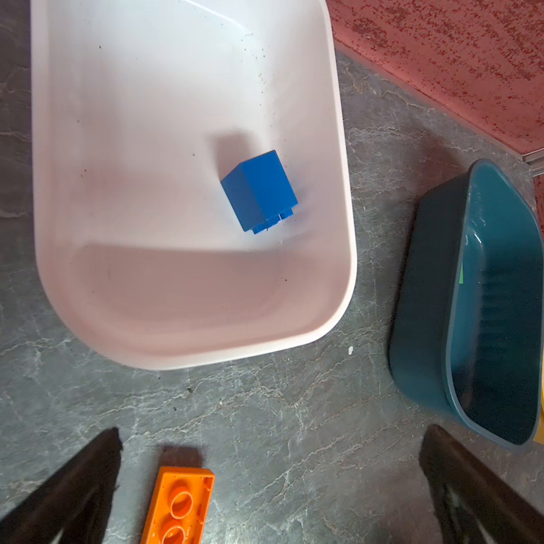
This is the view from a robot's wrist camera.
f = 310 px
(1) Tell me if the orange plate at (185,486) is up or down from the blue brick at (257,187) in this photo.
Solution: down
(2) Is the blue brick at (257,187) more than 73 mm in width? (Y/N)
Solution: N
(3) Does the orange plate at (185,486) have to move left or right to be centred horizontally in the picture?
Solution: right
